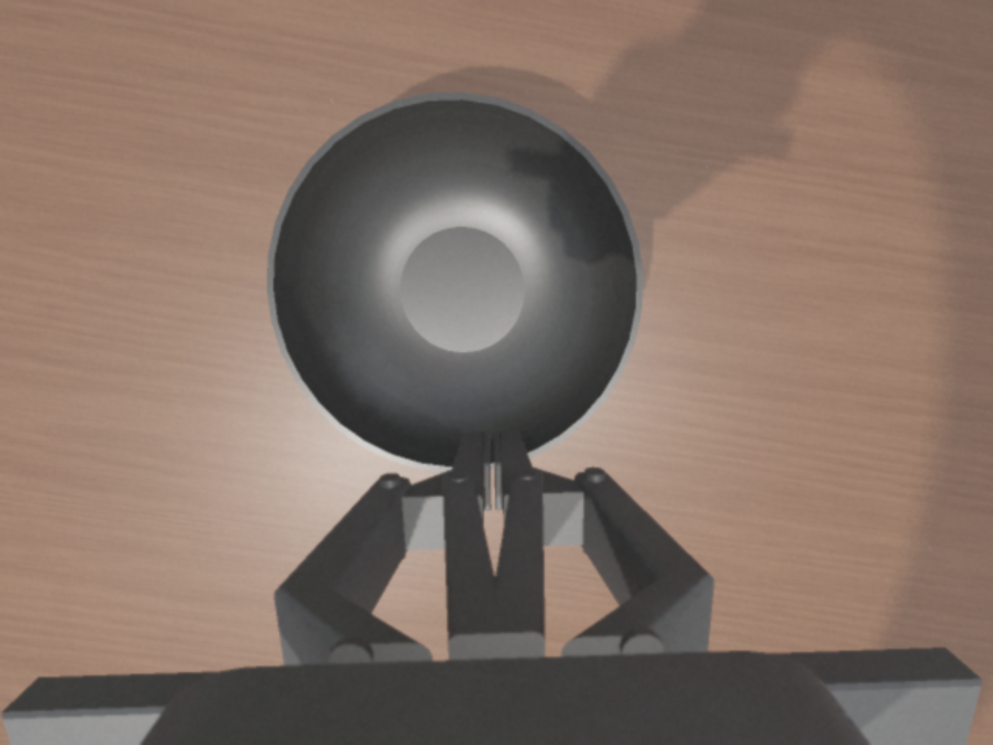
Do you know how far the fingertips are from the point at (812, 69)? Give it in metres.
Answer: 0.273m
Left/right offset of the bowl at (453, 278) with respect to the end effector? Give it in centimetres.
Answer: 2.0cm to the left
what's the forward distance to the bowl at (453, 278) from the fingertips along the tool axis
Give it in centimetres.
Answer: 15.0cm
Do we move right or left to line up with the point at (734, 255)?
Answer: right
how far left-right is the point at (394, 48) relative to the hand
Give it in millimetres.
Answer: 48mm to the left
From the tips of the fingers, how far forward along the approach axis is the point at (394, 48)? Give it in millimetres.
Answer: 156mm
